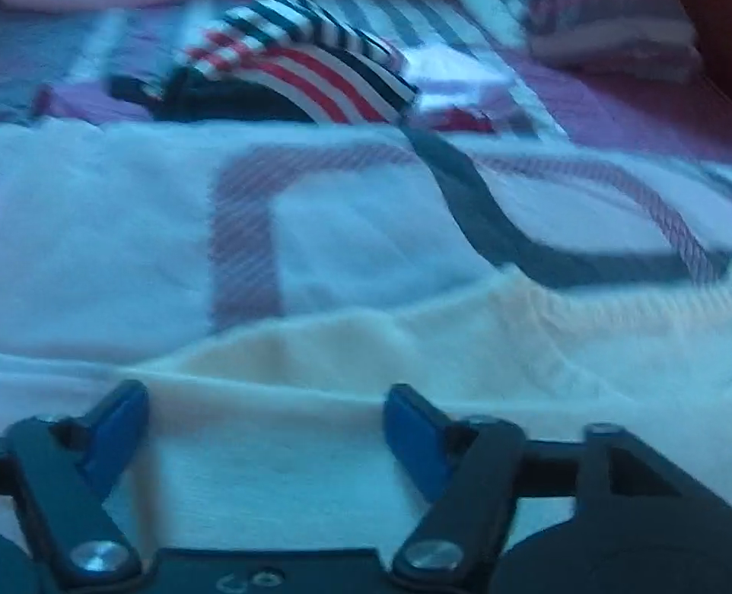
Estimate depth: pixel x=333, y=328.
18.7 cm
What's the z-distance of pixel x=47, y=245 from the camera?
19.3 cm
Which lies at the greater depth: pixel x=614, y=144 or pixel x=272, y=344?
Pixel x=614, y=144
Tell me which of pixel x=529, y=397 and pixel x=291, y=450 is more distant from the lens.
Pixel x=529, y=397
Depth estimate for pixel x=638, y=17, please.
105.5 cm
What's the distance between pixel x=291, y=450 and pixel x=529, y=397?
8.1 cm
How much distance lies between pixel x=638, y=17 and pixel x=333, y=328, point to point?
124.4 cm
